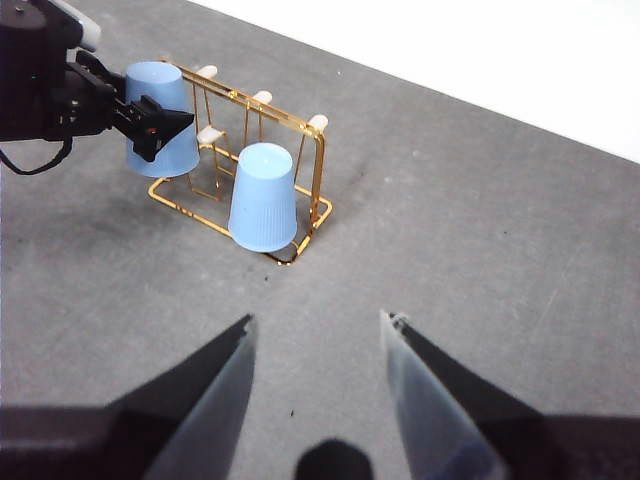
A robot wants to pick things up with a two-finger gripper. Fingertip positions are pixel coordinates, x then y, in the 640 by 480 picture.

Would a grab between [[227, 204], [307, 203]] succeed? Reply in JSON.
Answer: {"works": false, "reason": "slips"}

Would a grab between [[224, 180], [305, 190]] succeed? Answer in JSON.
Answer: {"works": true}

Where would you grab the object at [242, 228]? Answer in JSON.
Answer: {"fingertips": [[225, 186], [303, 188]]}

